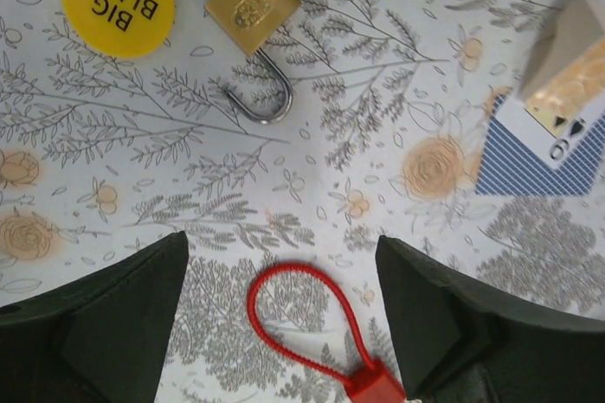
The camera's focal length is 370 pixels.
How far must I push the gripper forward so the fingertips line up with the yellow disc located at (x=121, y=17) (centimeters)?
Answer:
9.6 centimeters.
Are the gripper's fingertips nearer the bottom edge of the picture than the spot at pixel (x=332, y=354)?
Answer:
No.
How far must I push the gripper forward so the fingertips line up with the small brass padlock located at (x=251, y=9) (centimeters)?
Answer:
10.2 centimeters.
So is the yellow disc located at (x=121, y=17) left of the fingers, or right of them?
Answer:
Left.
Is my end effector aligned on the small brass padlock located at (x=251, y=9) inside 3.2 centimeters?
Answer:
No.
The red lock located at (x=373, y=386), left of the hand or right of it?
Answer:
Right.
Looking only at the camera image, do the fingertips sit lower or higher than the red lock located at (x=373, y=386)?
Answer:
Higher.
